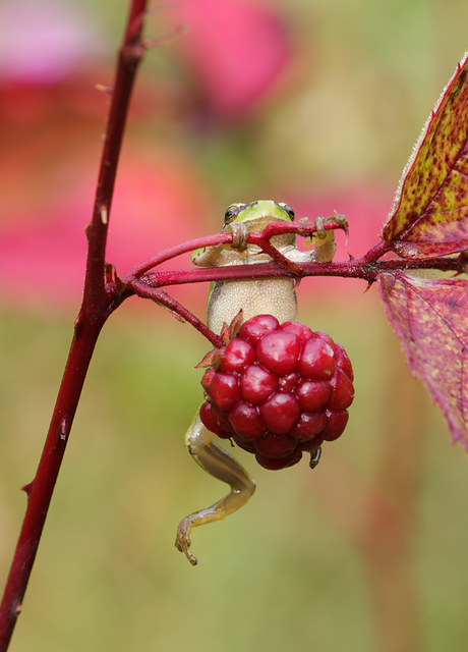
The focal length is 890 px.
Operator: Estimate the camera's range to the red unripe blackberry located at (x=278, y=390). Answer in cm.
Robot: 10.4
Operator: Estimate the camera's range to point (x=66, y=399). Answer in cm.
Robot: 10.6
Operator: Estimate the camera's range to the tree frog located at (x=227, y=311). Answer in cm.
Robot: 11.7
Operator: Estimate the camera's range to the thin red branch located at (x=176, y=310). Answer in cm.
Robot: 10.5
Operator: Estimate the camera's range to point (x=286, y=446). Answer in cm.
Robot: 10.3
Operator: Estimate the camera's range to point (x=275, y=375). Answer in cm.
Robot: 10.3
